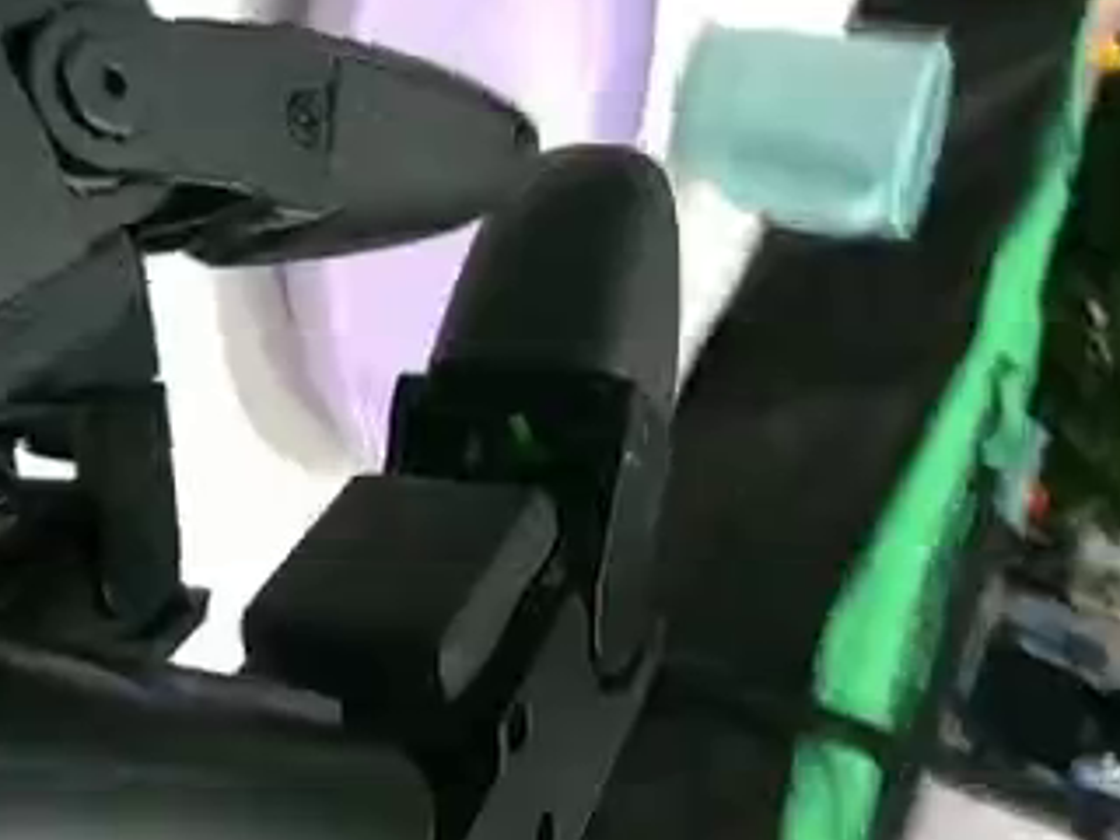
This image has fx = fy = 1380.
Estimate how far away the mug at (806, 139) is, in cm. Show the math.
Actual size ≈ 7.9 cm
Endpoints: (802, 231), (812, 36)
Size in the image = √((812 - 802)² + (231 - 36)²) = 195 px
Depth = focal length · actual size / size in the image = 1380 · 7.9 / 195 = 55.9 cm
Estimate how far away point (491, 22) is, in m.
0.38
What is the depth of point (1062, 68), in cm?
104.5
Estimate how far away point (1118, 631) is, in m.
4.80
